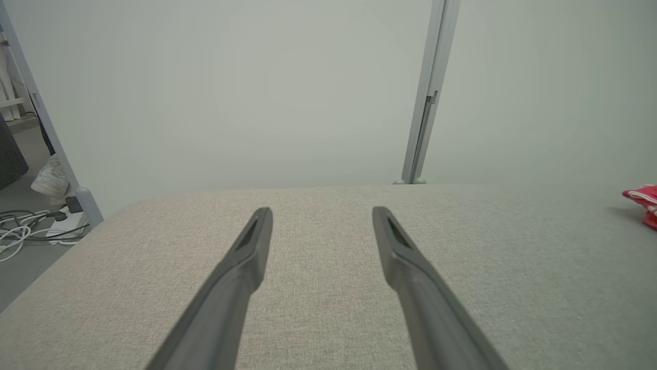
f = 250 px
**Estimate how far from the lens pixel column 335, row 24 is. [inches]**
23.2 inches.

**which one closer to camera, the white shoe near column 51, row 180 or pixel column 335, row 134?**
Pixel column 335, row 134.

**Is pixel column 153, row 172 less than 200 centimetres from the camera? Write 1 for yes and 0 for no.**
1

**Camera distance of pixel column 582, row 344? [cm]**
20.5 centimetres.

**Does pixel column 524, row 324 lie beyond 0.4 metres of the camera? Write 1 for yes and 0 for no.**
0

